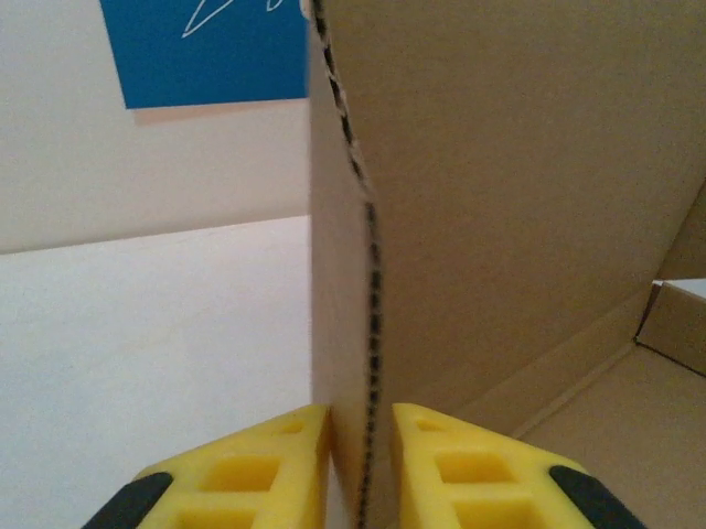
how much to move the arm left or right and up or down so it lines up with the cardboard at pixel (569, 109)
Roughly is fine.
Answer:
Right: 6cm, up: 6cm.
